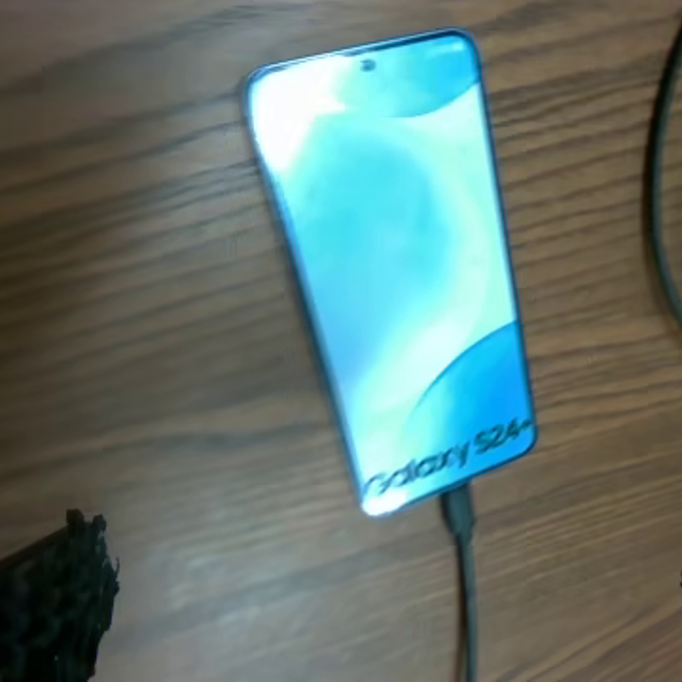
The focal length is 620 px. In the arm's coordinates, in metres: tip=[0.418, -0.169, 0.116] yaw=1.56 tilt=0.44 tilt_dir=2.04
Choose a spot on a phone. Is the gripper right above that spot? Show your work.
Phone: at (370, 120)
Going straight down, the gripper lands at: (262, 353)
Gap right in the picture: about 0.033 m
Gap up in the picture: about 0.074 m
Picture right, in the arm's axes = (cos(yaw), sin(yaw)) = (cos(1.56), sin(1.56)) = (0.011, 1.000)
Picture up, in the arm's axes = (-sin(yaw), cos(yaw)) = (-1.000, 0.011)
Move = gap right * picture right + gap up * picture up = 0.033 * (0.011, 1.000) + 0.074 * (-1.000, 0.011) = (-0.074, 0.034) m
Goal = tip + move = (0.418, -0.169) + (-0.074, 0.034) = (0.344, -0.135) m
Length of the move = sqrt((-0.074)^2 + 0.034^2) = 0.081 m
Lined up (within 0.02 m)? 0.081 >= 0.02, so no
